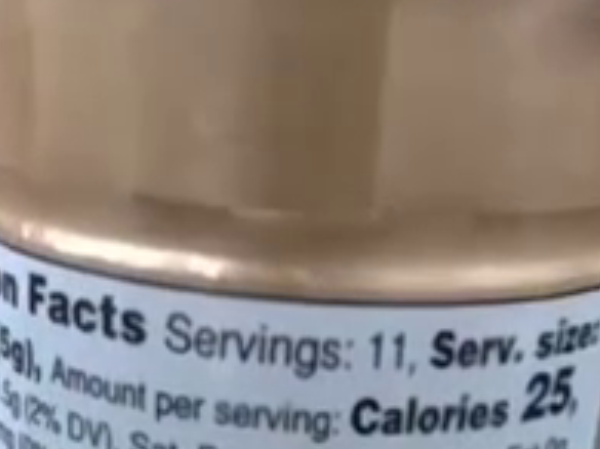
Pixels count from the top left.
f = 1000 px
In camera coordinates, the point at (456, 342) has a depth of 7cm.
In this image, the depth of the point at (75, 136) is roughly 7cm.
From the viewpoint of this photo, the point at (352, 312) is 7cm away.
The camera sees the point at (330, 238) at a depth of 6cm.
